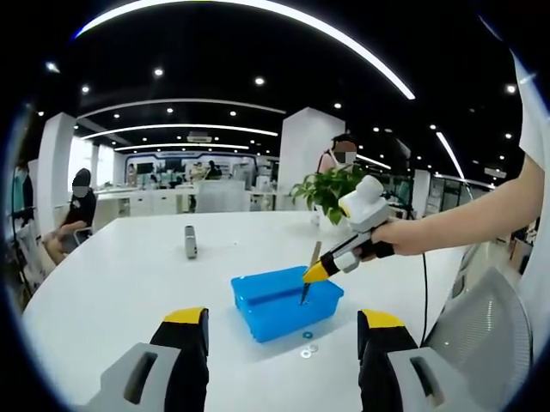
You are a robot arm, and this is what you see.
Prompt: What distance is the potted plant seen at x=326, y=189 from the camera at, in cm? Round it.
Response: 74cm.

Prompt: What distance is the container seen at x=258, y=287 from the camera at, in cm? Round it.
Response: 33cm.

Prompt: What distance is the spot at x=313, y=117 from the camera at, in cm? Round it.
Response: 291cm.

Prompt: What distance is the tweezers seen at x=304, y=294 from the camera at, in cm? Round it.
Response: 32cm.

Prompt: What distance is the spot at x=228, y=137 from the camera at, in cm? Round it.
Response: 472cm.

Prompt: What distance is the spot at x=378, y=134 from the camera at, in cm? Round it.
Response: 363cm.

